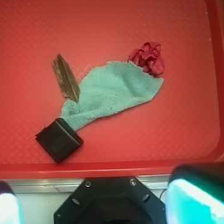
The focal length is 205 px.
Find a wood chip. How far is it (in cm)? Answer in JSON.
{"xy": [65, 78], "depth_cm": 28.0}
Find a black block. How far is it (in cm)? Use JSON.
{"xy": [59, 140], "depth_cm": 26.5}
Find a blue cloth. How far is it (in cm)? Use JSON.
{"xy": [114, 92], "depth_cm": 28.3}
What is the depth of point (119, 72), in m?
0.28
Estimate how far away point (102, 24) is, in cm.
29.7
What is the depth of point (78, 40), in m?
0.29
